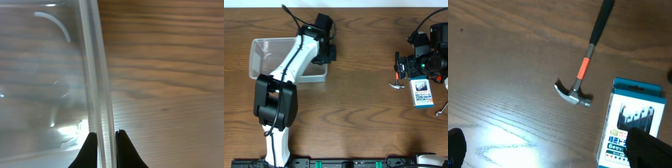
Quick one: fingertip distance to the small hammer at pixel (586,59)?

227 mm

